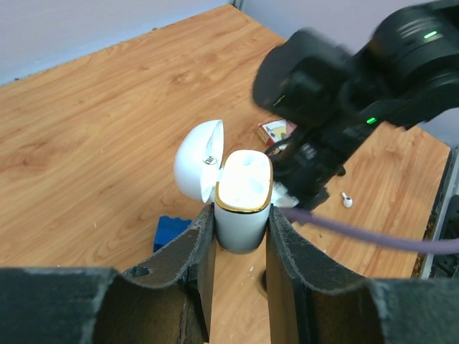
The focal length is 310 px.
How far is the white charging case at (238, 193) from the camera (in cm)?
12.9
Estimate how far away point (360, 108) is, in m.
0.251
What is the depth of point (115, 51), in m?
0.623
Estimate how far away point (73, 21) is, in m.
0.549
